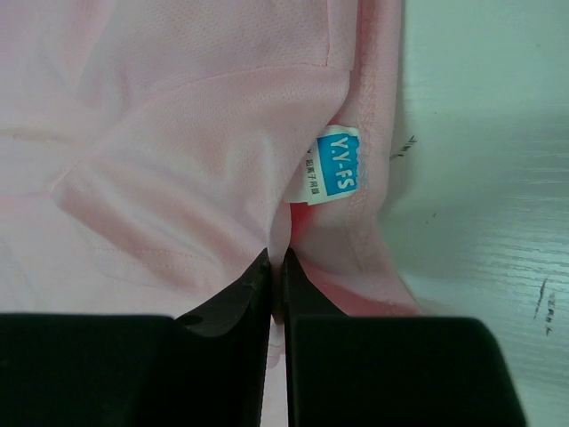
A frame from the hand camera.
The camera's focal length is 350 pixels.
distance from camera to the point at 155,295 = 206 millimetres
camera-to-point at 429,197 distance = 126 millimetres
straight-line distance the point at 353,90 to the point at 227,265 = 99 millimetres
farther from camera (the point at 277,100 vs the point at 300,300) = the point at 277,100
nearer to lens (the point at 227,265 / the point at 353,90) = the point at 353,90
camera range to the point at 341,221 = 141 millimetres
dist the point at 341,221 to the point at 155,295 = 129 millimetres
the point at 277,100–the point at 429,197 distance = 66 millimetres
